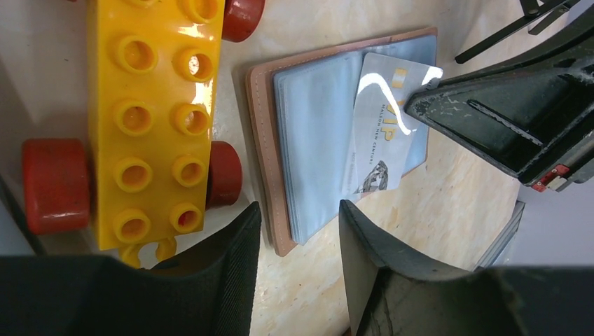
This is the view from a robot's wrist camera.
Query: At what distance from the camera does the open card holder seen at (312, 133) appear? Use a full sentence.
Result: Looking through the camera, the open card holder seen at (312, 133) is about 15.3 cm away.
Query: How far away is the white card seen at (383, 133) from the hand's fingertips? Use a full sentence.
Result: The distance separating the white card seen at (383, 133) from the fingertips is 7.9 cm.
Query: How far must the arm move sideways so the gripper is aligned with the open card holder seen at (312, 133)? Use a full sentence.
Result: I need to move sideways to line up with the open card holder seen at (312, 133), and the move is 0.5 cm to the right.
